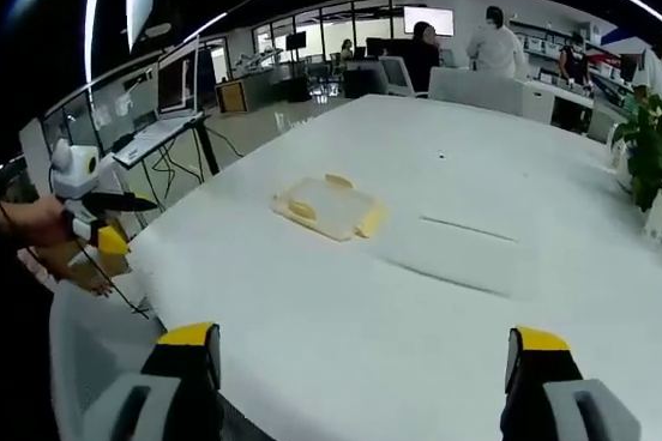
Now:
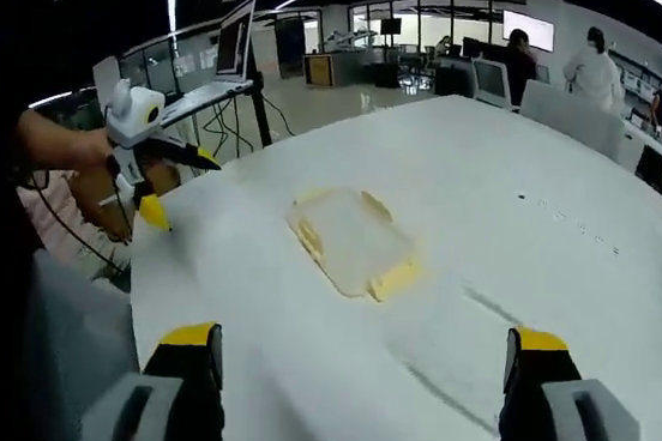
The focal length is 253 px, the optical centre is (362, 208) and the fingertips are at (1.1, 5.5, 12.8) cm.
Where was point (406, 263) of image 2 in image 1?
[375, 209]
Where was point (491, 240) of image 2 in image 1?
[429, 186]
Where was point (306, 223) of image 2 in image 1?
[297, 203]
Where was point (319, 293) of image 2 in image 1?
[321, 244]
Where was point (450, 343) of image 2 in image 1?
[424, 247]
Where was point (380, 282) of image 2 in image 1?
[362, 224]
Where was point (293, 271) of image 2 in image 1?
[291, 240]
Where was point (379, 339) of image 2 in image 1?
[373, 257]
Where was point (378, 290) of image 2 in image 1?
[363, 229]
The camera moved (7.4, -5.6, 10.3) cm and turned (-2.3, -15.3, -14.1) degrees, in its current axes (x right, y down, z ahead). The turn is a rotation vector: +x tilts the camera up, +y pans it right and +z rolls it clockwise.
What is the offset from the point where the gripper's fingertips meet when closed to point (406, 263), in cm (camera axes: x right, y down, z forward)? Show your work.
In image 1: (375, 209)
Lens distortion: small
With the camera's turn undone = (375, 209) rotated by (2.3, 15.3, 14.1) degrees = (445, 211)
Parallax in y = 211 - 263 = -52 px
Pixels from centre = 211 - 208 = 3 px
Depth = (focal length * move down - pixels from centre * move ahead) / parallax = (253 * (-5.6) - 3 * 10.3) / (-52) = (-1416.8 - 30.9) / (-52) = -1447.7 / (-52) = 27.8 cm
Right of the camera ~ 5.1 cm
Down from the camera ~ 6.2 cm
From the fingertips = (right, down, depth) - fingertips = (5.1, 6.2, 27.8) - (1.1, 5.5, 12.8) = (4.0, 0.7, 15.0) cm
Would the fingertips close on that exact spot? no
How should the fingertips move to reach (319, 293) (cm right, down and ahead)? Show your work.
In image 1: (321, 244)
Lens distortion: small
With the camera's turn undone = (321, 244) rotated by (2.3, 15.3, 14.1) degrees = (382, 231)
Parallax in x = 382 - 319 = 63 px
Pixels from centre = 382 - 362 = 20 px
Depth = (focal length * move right - pixels from centre * move ahead) / parallax = (253 * 7.4 - 20 * 10.3) / 63 = (1872.2 - 206) / 63 = 1666.2 / 63 = 26.4 cm
Right of the camera ~ -4.6 cm
Down from the camera ~ 9.3 cm
From the fingertips = (right, down, depth) - fingertips = (-4.6, 9.3, 26.4) - (1.1, 5.5, 12.8) = (-5.7, 3.8, 13.6) cm
Would the fingertips close on that exact spot? no
